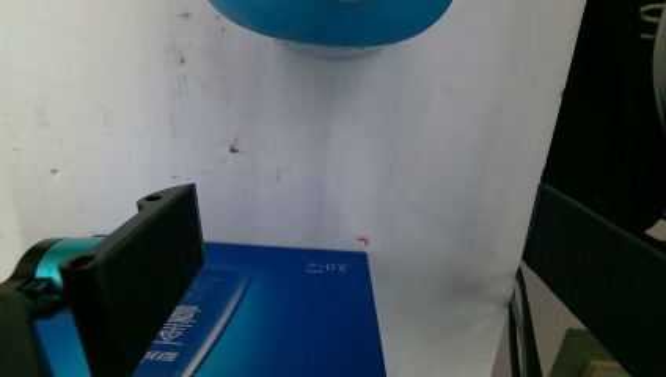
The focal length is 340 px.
<question>Find the distance between the point at (357, 96) and the camera. Report lengths in mm.</question>
<answer>about 263 mm</answer>
<question>What is the Euclidean distance between the point at (357, 96) and the point at (508, 237) in mm?</question>
<answer>about 183 mm</answer>
<question>How far are the point at (173, 60) and the point at (134, 211) from each other in mm?</question>
<answer>about 133 mm</answer>
